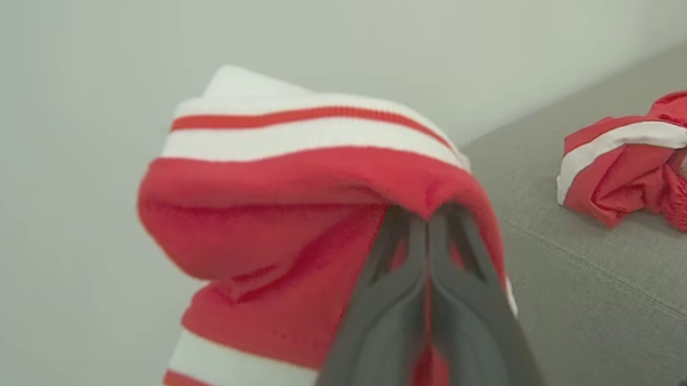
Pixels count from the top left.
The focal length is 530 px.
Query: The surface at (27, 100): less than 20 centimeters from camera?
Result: Nope
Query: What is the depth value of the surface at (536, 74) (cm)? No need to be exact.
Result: 76 centimeters
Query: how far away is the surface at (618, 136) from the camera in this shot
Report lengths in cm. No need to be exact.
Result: 43 centimeters
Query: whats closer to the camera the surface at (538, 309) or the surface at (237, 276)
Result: The surface at (237, 276)
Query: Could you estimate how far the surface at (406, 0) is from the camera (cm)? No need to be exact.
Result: 56 centimeters
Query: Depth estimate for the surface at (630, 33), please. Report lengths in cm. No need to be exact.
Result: 88 centimeters
